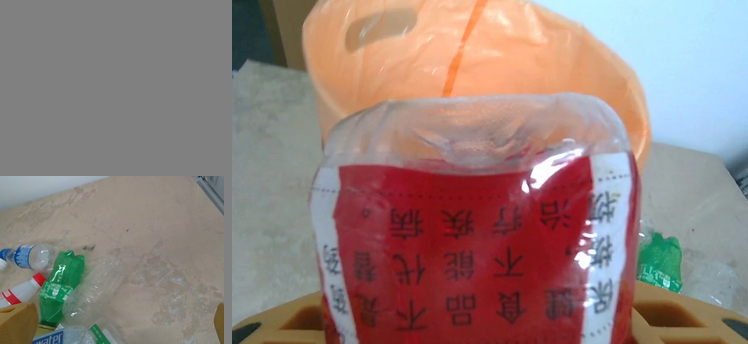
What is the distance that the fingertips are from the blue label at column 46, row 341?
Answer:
about 18.1 centimeters
